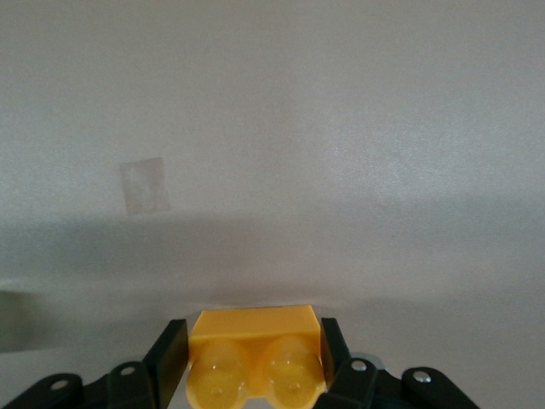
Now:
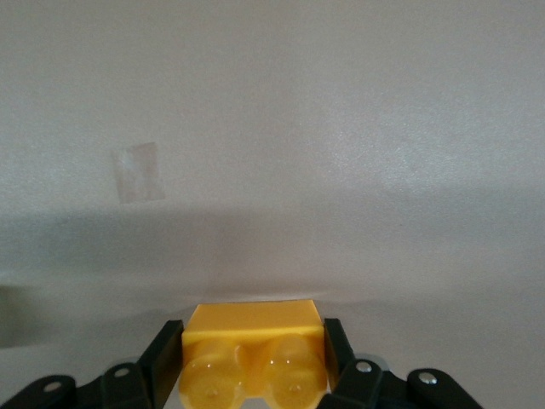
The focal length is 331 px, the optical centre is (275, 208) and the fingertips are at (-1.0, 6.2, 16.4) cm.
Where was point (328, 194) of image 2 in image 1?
[324, 207]
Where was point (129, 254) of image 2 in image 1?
[135, 262]
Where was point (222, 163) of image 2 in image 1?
[224, 177]
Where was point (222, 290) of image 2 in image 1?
[225, 297]
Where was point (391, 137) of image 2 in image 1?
[383, 153]
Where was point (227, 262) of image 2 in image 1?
[229, 270]
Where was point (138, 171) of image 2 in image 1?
[145, 184]
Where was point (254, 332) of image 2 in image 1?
[255, 335]
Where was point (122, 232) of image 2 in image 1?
[129, 241]
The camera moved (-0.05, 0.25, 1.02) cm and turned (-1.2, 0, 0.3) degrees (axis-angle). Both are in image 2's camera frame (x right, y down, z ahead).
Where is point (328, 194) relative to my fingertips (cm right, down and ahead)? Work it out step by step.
Same point in image 1: (324, 207)
Lens distortion: small
Without the rotation = (324, 207) rotated by (1.2, 0, -0.3) degrees = (324, 200)
Disparity in y = 200 - 194 = 6 px, too small to triangulate
Depth by eye: about 17.7 cm
Right of the camera = (x - centre x) * depth / focal length = (328 - 275) * 17.7 / 331 = 2.8 cm
Down from the camera = (y - centre y) * depth / focal length = (194 - 208) * 17.7 / 331 = -0.7 cm
Offset = (right, down, depth) - fingertips = (2.8, -0.7, 17.7) - (-1.0, 6.2, 16.4) = (3.8, -6.9, 1.3) cm
Would closing now pinch that exact spot? no
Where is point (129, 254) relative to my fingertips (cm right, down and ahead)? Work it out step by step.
Same point in image 1: (135, 262)
Lens distortion: small
Without the rotation = (135, 262) rotated by (1.2, 0, -0.3) degrees = (136, 256)
Disparity in x = 136 - 129 = 7 px, too small to triangulate
Depth by eye: about 17.2 cm
Right of the camera = (x - centre x) * depth / focal length = (129 - 275) * 17.2 / 331 = -7.6 cm
Down from the camera = (y - centre y) * depth / focal length = (254 - 208) * 17.2 / 331 = 2.4 cm
Offset = (right, down, depth) - fingertips = (-7.6, 2.4, 17.2) - (-1.0, 6.2, 16.4) = (-6.6, -3.8, 0.8) cm
Would closing now pinch that exact spot? no
